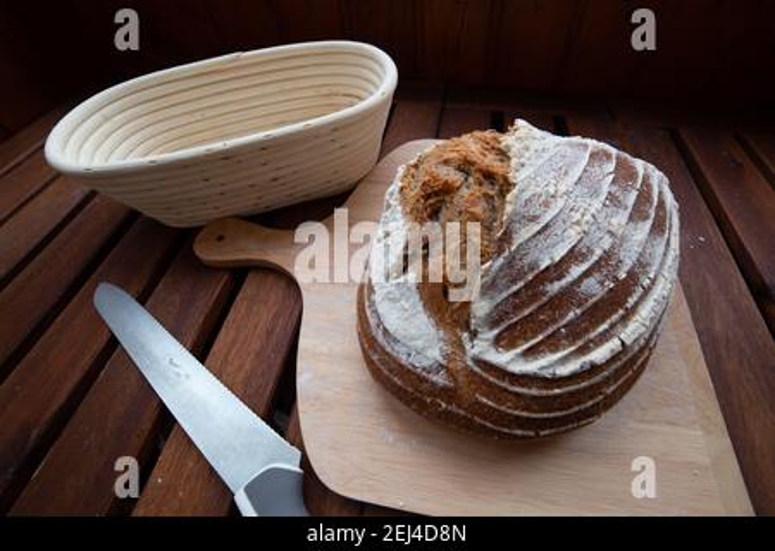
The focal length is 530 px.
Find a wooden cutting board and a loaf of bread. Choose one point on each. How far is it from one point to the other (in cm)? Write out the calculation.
Wooden cutting board: at (479, 465), depth ~ 30.7 cm
Loaf of bread: at (527, 286), depth ~ 29.1 cm
Offset across the image ~ 10.6 cm
Depth offset = 30.7 - 29.1 = 1.6 cm
Straight-line distance = sqrt(offset across the image**2 + depth offset**2) = sqrt(10.6**2 + 1.6**2) = 10.7 cm
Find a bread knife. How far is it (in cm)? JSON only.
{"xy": [209, 412], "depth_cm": 32.5}
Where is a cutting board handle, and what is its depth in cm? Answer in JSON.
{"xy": [245, 245], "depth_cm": 42.2}
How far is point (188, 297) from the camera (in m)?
0.405
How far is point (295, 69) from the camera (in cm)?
46.8
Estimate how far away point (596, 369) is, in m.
0.285
